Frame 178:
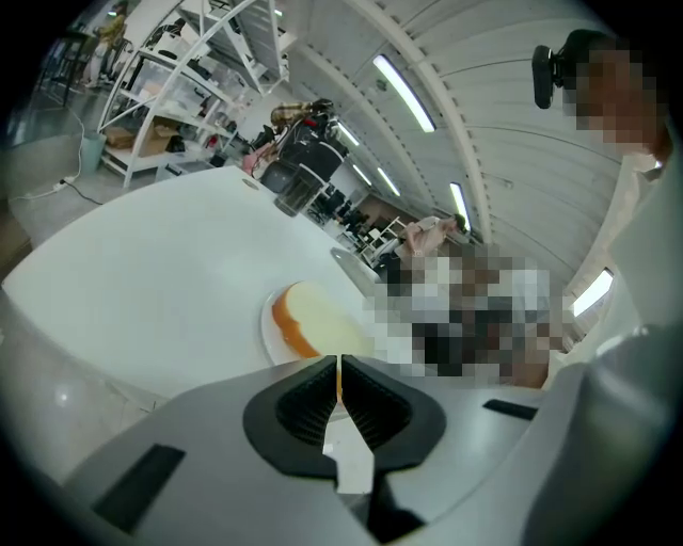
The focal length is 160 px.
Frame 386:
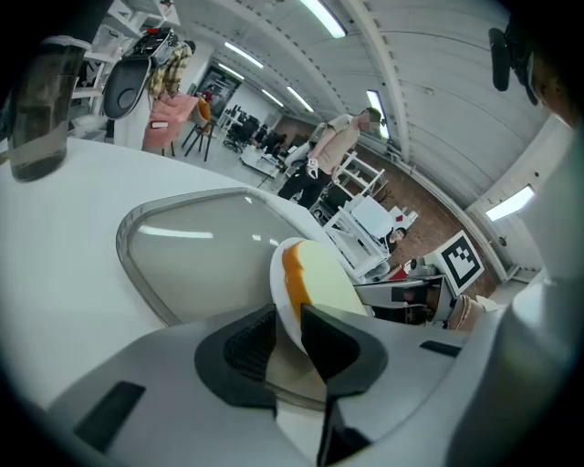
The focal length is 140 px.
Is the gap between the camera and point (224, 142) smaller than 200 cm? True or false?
False

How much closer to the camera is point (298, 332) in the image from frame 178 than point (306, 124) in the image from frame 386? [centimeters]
396.7

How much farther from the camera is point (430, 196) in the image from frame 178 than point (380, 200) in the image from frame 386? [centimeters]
85.6

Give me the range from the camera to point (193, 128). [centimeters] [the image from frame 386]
163.6

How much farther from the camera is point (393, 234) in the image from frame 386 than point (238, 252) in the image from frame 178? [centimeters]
197.5

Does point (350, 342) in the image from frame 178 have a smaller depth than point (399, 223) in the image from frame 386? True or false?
True

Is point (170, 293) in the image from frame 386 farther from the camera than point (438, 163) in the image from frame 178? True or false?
False

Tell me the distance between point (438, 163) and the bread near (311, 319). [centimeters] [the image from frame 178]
400.2

